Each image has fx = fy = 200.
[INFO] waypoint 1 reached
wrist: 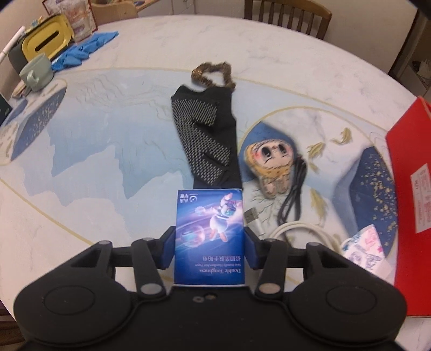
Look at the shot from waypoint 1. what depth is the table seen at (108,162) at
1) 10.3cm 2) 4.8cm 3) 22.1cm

3

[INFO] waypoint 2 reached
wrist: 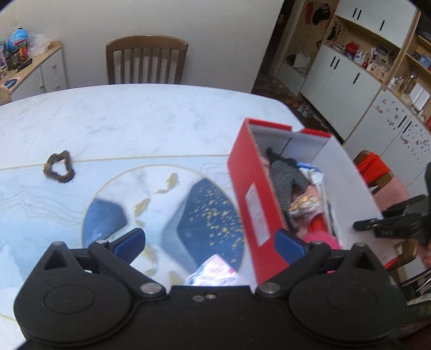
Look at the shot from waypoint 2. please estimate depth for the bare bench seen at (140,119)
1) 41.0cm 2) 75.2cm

1

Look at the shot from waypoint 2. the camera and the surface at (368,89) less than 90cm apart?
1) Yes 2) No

2

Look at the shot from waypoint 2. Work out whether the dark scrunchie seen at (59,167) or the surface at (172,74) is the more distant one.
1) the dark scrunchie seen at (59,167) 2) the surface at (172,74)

2

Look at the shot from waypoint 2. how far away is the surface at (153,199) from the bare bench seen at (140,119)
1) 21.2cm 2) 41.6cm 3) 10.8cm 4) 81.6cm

1

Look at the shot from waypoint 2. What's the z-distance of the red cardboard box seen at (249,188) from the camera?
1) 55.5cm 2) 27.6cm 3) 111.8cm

2

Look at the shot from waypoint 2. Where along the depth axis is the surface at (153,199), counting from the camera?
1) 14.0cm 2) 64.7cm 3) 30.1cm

3

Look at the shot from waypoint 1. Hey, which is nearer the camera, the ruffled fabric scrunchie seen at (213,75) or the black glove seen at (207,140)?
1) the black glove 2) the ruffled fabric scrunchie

1

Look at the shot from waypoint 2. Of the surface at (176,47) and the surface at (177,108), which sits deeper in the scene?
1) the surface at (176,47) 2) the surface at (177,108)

1

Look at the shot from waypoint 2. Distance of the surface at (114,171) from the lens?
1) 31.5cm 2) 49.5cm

1

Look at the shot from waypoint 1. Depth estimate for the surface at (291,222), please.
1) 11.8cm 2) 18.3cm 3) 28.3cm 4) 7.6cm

2

